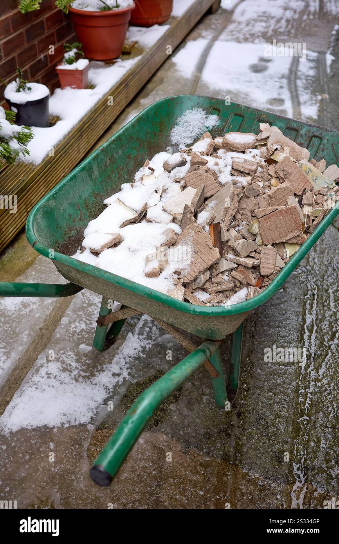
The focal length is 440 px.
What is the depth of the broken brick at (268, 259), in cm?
186.0
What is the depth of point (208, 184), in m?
2.100
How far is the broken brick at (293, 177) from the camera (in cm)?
214.6
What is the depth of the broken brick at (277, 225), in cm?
193.3
